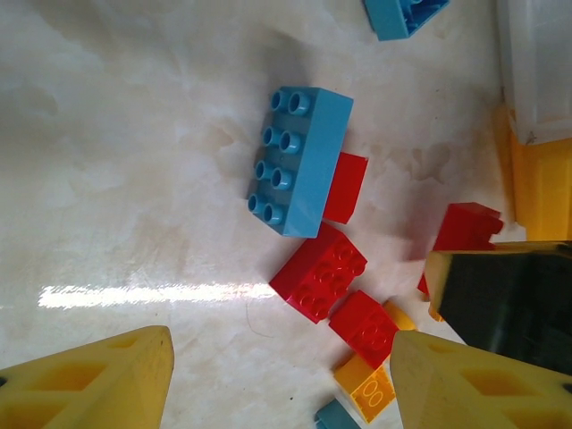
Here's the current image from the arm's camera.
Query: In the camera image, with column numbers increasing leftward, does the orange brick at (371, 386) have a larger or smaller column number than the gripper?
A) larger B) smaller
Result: B
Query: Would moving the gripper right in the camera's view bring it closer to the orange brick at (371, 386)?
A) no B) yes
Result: B
